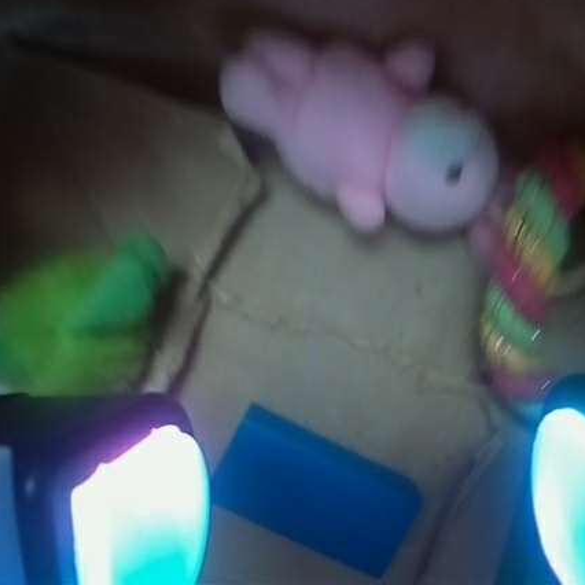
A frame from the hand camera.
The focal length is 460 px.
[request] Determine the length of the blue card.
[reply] around 63mm
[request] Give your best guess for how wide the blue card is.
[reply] around 32mm
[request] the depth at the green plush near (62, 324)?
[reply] around 110mm
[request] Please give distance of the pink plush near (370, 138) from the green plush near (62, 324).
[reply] around 93mm
